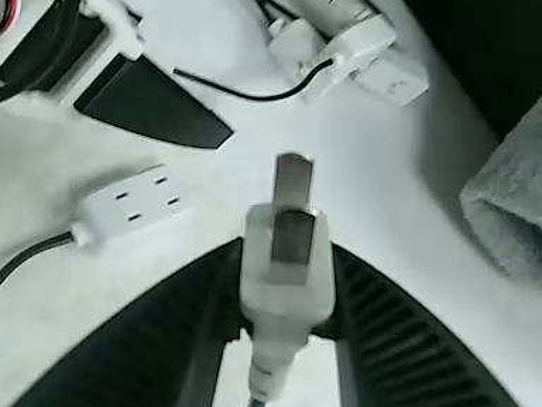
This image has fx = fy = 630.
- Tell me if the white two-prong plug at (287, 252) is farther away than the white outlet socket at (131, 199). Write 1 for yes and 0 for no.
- 0
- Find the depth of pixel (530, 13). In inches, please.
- Approximately 18.6 inches.
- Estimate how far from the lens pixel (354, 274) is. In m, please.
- Somewhere near 0.121 meters.
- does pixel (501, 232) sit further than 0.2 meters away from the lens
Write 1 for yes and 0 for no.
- 1
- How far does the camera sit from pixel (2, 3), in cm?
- The camera is 17.6 centimeters from pixel (2, 3).
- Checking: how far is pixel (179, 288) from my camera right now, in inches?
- That's 4.6 inches.
